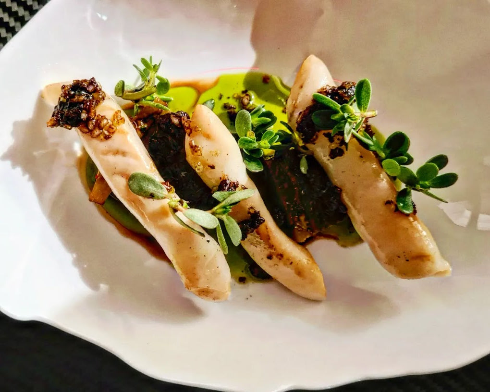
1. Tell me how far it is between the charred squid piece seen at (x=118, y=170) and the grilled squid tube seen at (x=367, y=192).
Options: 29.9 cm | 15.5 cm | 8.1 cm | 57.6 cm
8.1 cm
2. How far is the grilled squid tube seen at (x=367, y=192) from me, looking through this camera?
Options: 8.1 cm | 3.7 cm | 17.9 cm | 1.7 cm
17.9 cm
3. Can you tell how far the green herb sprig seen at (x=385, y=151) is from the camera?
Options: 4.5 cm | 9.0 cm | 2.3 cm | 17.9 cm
17.9 cm
